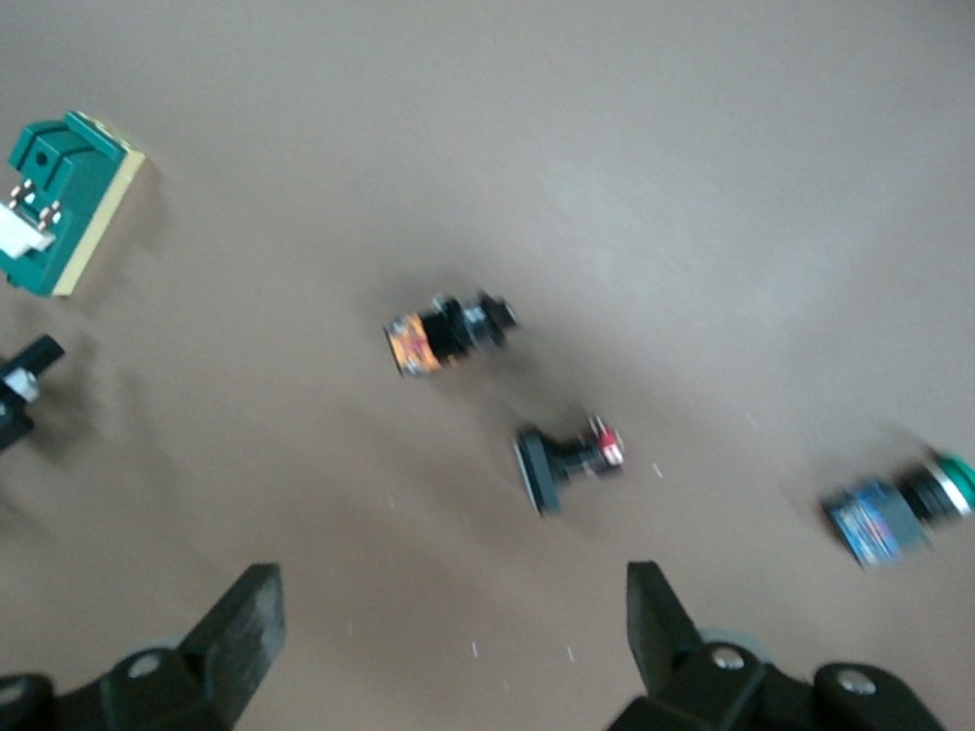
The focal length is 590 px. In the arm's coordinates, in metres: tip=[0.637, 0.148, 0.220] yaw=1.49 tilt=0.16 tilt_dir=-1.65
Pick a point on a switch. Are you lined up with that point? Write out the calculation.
Switch: at (69, 203)
Going straight down, the gripper lands at: (526, 417)
Error right in the picture ≈ -0.292 m
Error up in the picture ≈ 0.145 m
Picture right, in the arm's axes = (cos(yaw), sin(yaw)) = (cos(1.49), sin(1.49)) = (0.081, 0.997)
Picture up, in the arm's axes = (-sin(yaw), cos(yaw)) = (-0.997, 0.081)
Move = error right * picture right + error up * picture up = -0.292 * (0.081, 0.997) + 0.145 * (-0.997, 0.081) = (-0.168, -0.279) m
Goal = tip + move = (0.637, 0.148) + (-0.168, -0.279) = (0.469, -0.131) m
Distance to move = sqrt((-0.168)^2 + (-0.279)^2) = 0.326 m
Lined up (within 0.02 m)? 0.326 >= 0.02, so no
